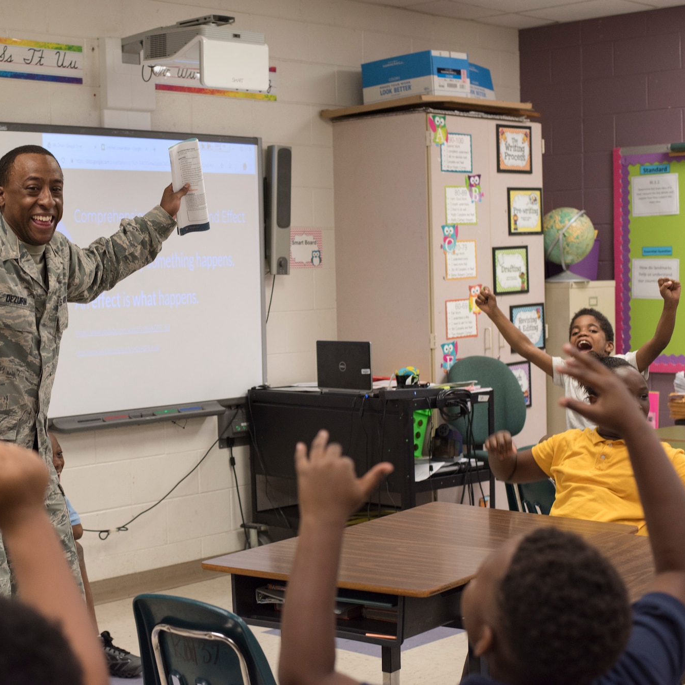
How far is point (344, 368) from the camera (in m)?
4.621
